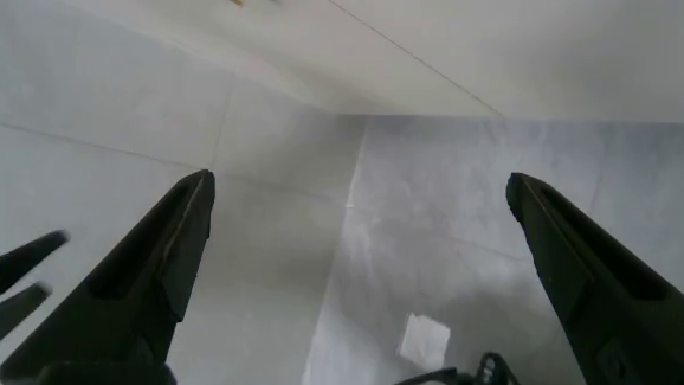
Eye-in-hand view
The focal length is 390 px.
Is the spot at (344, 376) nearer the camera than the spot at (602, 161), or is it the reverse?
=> The spot at (602, 161) is in front.
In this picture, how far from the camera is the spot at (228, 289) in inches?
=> 37 inches from the camera.
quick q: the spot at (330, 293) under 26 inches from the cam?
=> no
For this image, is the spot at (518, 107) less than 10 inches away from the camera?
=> no
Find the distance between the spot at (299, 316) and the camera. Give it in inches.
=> The spot at (299, 316) sits about 43 inches away.
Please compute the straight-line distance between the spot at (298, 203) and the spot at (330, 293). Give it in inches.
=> Around 12 inches, point to point.
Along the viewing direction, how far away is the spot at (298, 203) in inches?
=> 40 inches from the camera.
